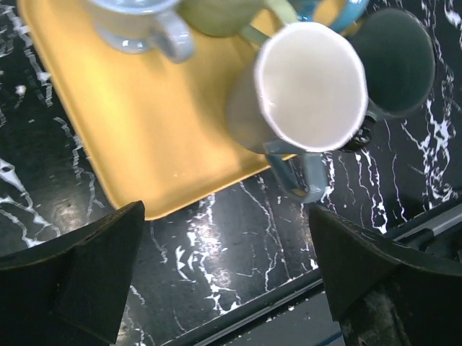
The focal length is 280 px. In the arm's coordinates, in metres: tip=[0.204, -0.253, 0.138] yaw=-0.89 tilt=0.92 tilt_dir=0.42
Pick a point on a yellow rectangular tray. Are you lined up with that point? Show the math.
Yellow rectangular tray: at (144, 122)
Where the gripper would land if it went straight down: (188, 196)
Gap right in the picture ≈ -0.041 m
Gap up in the picture ≈ 0.067 m
Picture right, in the arm's axes = (cos(yaw), sin(yaw)) = (cos(-0.89), sin(-0.89)) = (0.629, -0.777)
Picture up, in the arm's axes = (-sin(yaw), cos(yaw)) = (0.777, 0.629)
Move = gap right × picture right + gap up × picture up = -0.041 × (0.629, -0.777) + 0.067 × (0.777, 0.629) = (0.026, 0.074) m
Target = tip + move = (0.204, -0.253) + (0.026, 0.074) = (0.230, -0.179) m
Distance to move = √(0.026² + 0.074²) = 0.078 m
Lined up (within 0.02 m)? 0.078 ≥ 0.02, so no
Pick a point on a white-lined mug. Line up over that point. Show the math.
White-lined mug: at (307, 86)
Where the gripper would land if it went straight down: (188, 196)
Gap right in the picture ≈ 0.057 m
Gap up in the picture ≈ 0.079 m
Picture right, in the arm's axes = (cos(yaw), sin(yaw)) = (cos(-0.89), sin(-0.89)) = (0.629, -0.777)
Picture up, in the arm's axes = (-sin(yaw), cos(yaw)) = (0.777, 0.629)
Move = gap right × picture right + gap up × picture up = 0.057 × (0.629, -0.777) + 0.079 × (0.777, 0.629) = (0.097, 0.005) m
Target = tip + move = (0.204, -0.253) + (0.097, 0.005) = (0.301, -0.248) m
Distance to move = √(0.097² + 0.005²) = 0.097 m
Lined up already (within 0.02 m)? 0.097 ≥ 0.02, so no
